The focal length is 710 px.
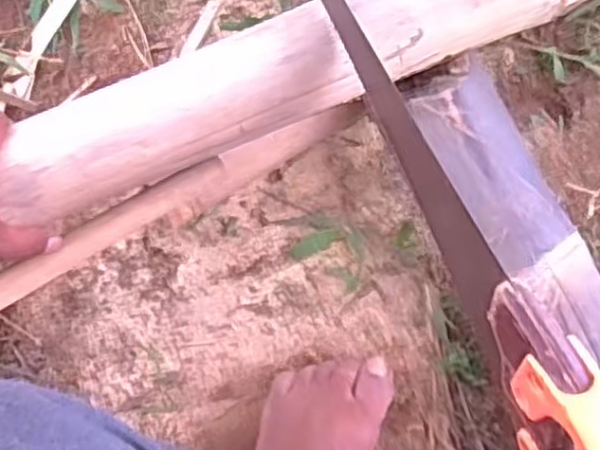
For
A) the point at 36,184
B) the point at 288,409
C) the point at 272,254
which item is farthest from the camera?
the point at 272,254

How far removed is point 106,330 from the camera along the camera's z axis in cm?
63.2

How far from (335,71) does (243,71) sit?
6.6 centimetres

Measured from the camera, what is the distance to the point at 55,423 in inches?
11.41

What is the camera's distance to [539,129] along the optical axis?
73.7cm

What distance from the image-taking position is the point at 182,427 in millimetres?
624

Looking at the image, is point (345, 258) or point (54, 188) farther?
point (345, 258)

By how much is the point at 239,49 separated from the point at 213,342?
275 millimetres

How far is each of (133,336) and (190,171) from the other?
0.187 meters

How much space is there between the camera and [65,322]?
0.630 metres

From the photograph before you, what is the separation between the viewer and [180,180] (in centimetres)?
53.7

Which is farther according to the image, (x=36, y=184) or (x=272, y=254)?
(x=272, y=254)

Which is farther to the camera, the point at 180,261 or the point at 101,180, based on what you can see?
the point at 180,261

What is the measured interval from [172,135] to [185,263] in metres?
0.196

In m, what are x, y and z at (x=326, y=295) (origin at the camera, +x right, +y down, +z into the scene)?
(0.022, 0.065, 0.668)

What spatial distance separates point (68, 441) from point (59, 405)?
0.028m

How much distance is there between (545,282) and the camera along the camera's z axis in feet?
1.827

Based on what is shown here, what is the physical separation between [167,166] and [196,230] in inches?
6.64

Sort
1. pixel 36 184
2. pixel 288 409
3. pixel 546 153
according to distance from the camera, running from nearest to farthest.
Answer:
pixel 36 184
pixel 288 409
pixel 546 153

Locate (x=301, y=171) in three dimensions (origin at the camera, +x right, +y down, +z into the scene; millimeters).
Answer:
(-1, -53, 689)

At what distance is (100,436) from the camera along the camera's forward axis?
320 mm

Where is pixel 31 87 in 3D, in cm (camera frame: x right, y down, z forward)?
(-26.9, -13.8, 67.2)

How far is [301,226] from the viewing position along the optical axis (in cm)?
67.1
